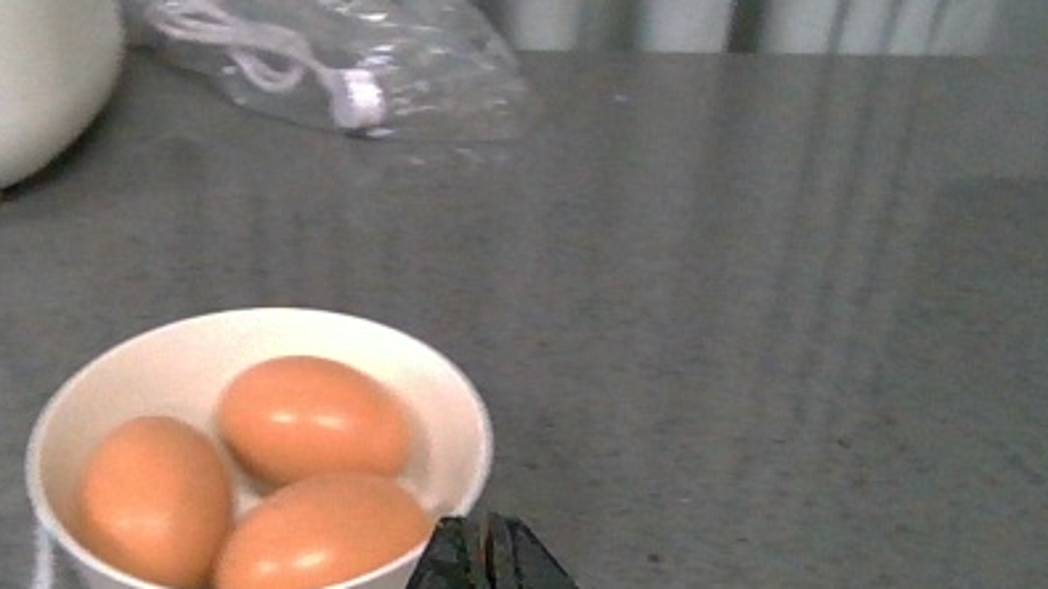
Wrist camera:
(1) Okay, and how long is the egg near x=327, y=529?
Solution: 53 millimetres.
